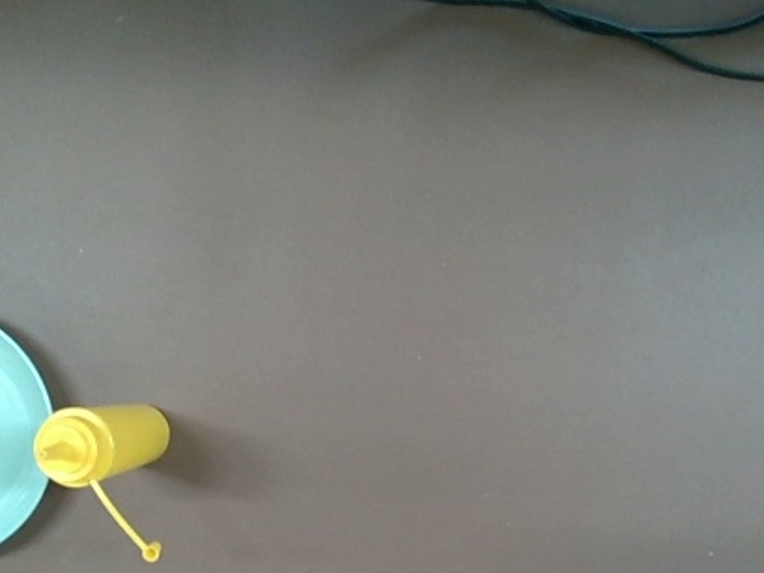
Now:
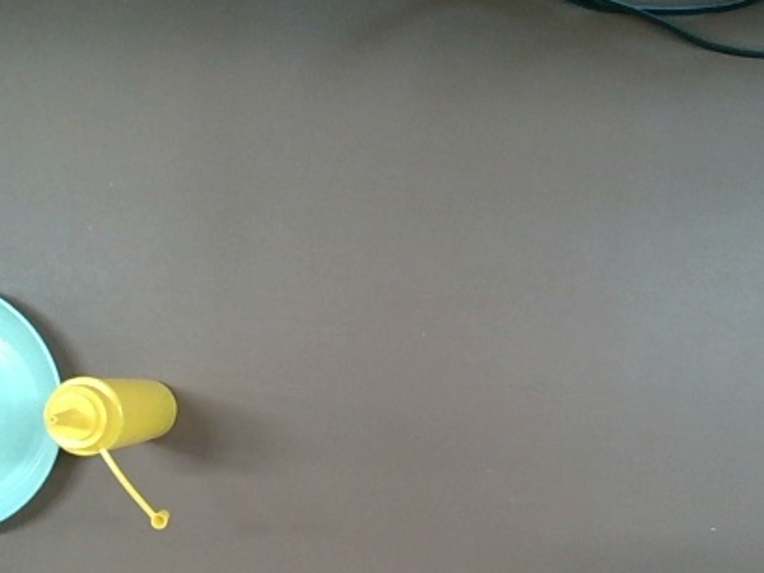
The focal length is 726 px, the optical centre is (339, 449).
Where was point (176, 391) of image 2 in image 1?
[169, 415]
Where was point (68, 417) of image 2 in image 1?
[57, 450]
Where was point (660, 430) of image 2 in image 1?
[657, 453]
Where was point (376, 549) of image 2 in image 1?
out of view
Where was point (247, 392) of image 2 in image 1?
[241, 417]
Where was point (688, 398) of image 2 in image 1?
[686, 421]
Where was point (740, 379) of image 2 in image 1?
[738, 403]
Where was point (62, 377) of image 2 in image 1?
[53, 404]
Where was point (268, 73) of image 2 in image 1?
[261, 95]
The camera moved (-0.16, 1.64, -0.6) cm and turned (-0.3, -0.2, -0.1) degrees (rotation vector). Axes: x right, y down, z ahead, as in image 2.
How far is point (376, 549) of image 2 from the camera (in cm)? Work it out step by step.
Same point in image 1: out of view, so can't triangulate
Depth by eye: about 57.9 cm
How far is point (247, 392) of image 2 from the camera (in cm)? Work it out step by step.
Same point in image 1: (241, 417)
Lens distortion: small
Corrected for the turn = (241, 417) rotated by (0.3, 0.2, 0.1) degrees = (244, 413)
Shift in y = 413 - 392 = 21 px
Pixels from centre = 413 - 449 = -36 px
Depth = (focal length * move down - pixels from centre * move ahead) / shift = (726 * 1.64 - (-36) * (-0.6)) / 21 = (1190.64 - 21.6) / 21 = 1169.04 / 21 = 55.7 cm
